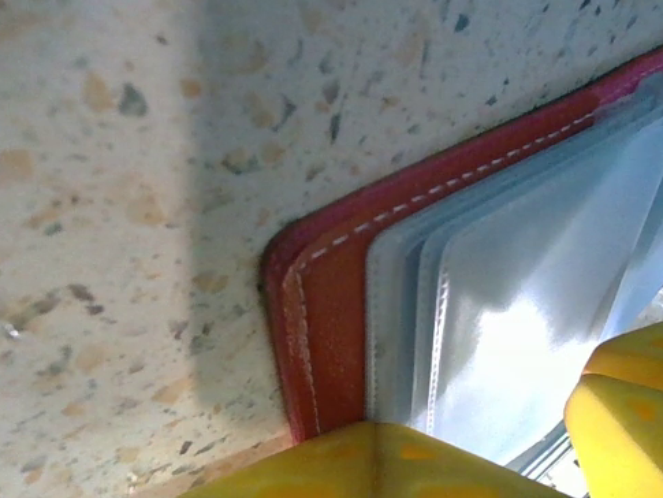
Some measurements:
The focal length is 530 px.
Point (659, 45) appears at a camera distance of 0.094 meters.
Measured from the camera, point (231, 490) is 0.068 meters away.
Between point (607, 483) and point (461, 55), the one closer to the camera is point (461, 55).
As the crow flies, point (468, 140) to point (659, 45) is 0.053 meters.
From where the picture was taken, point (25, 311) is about 0.045 meters away.
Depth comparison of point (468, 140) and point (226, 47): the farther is point (468, 140).
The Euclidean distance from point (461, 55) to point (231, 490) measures 0.060 meters.
